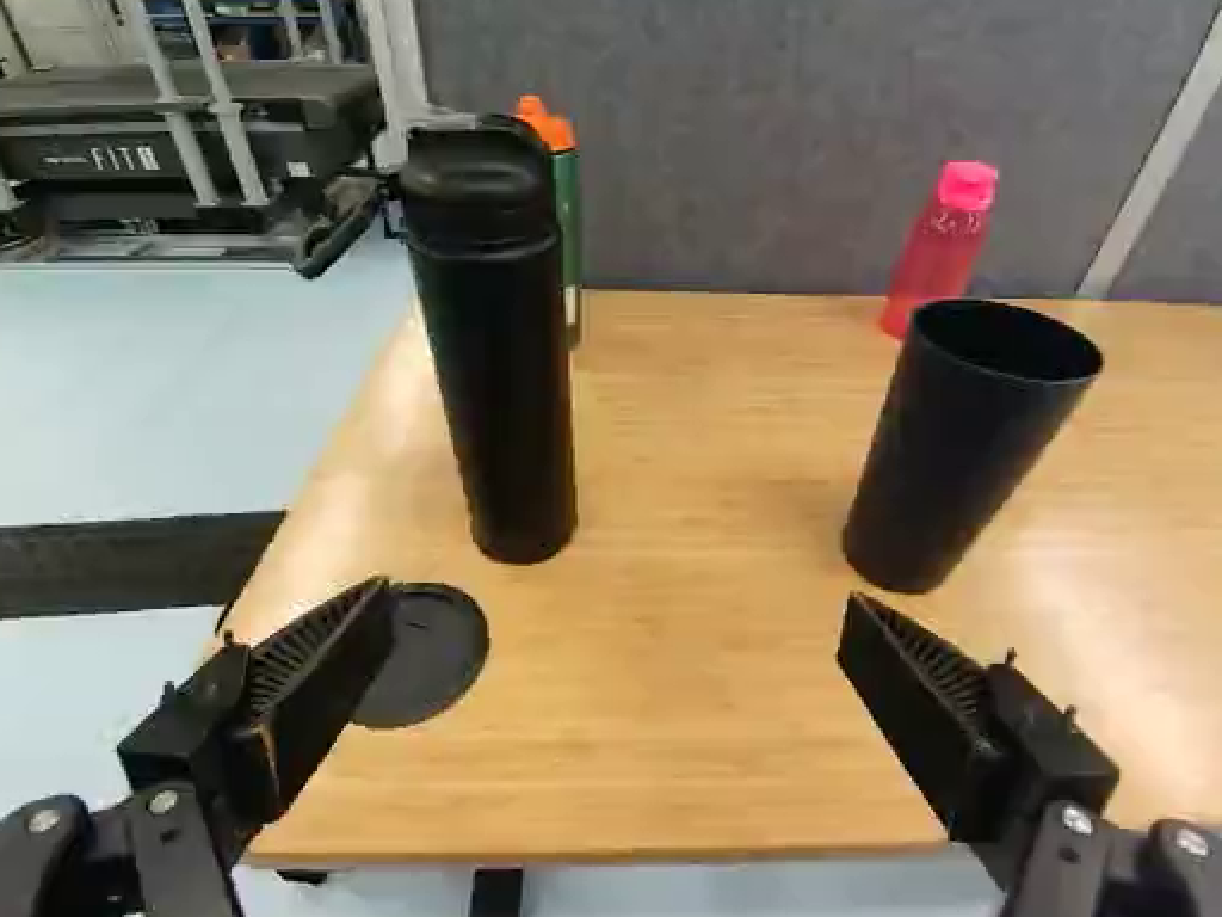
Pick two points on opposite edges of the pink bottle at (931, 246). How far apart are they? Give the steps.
True span ≈ 6.6 cm
Opposite edges: (907, 237), (972, 262)
Apparent span = √((972 − 907)² + (262 − 237)²) = 70 px
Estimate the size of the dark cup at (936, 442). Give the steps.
True span ≈ 17.5 cm
Opposite edges: (852, 563), (1029, 311)
Apparent span = √((1029 − 852)² + (563 − 311)²) = 308 px
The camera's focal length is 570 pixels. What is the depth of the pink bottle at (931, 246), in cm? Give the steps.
Distance from the camera = focal length × true span / apparent span = 570 × 6.6 / 70 = 53.7 cm
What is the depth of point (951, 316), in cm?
31.6
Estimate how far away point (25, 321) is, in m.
2.02
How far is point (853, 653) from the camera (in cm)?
17.4
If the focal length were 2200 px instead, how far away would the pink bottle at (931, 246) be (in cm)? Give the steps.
Distance from the camera = focal length × true span / apparent span = 2200 × 6.6 / 70 = 207.4 cm
